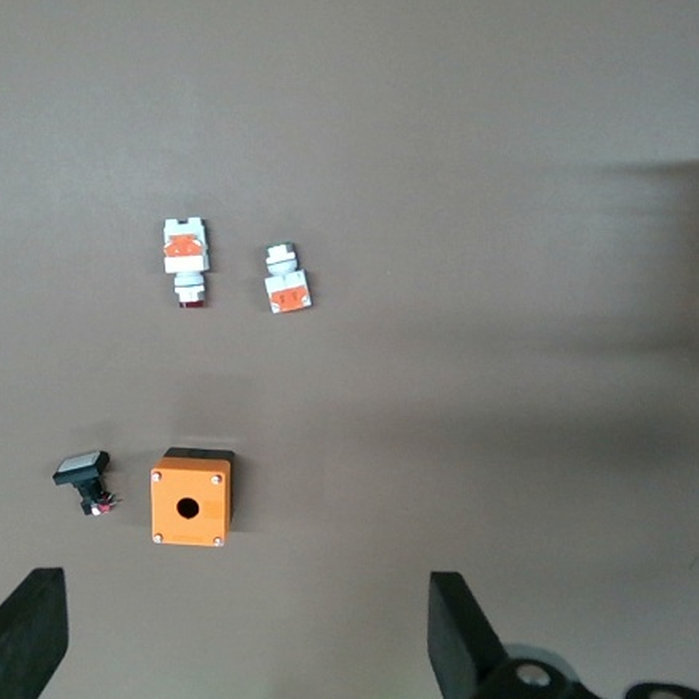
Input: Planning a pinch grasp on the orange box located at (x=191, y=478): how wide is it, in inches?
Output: 3.0 inches
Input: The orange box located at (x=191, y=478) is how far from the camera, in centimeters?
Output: 58.5 centimeters
